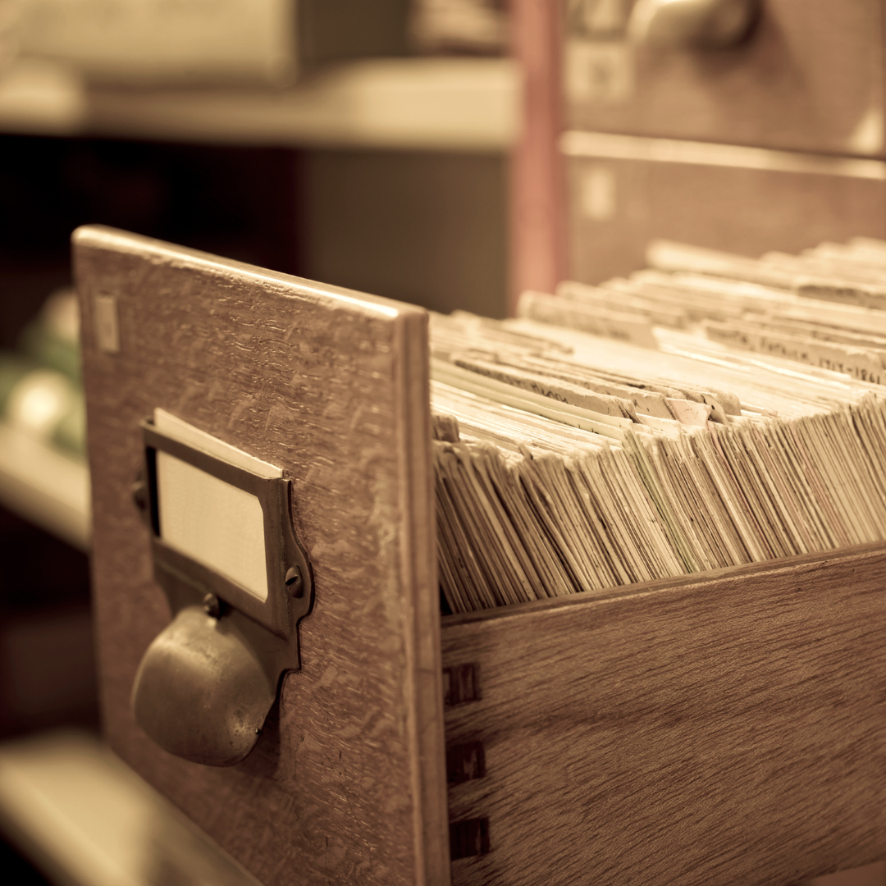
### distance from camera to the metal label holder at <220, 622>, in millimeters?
446

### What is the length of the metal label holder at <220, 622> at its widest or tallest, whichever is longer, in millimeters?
71

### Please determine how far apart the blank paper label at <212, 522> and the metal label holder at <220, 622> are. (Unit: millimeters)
24

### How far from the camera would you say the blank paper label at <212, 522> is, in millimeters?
444

